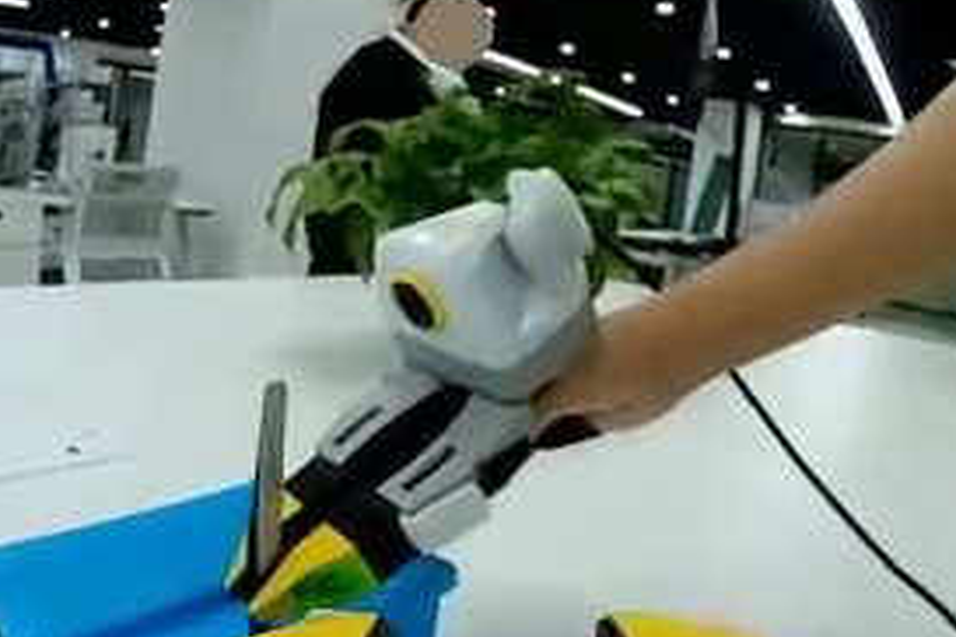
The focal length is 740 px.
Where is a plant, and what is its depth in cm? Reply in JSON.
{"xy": [390, 176], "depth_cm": 75.4}
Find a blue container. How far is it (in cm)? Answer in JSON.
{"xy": [110, 614], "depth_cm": 26.9}
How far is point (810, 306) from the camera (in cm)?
29.7
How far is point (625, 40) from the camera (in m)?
5.428
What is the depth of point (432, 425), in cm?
31.0
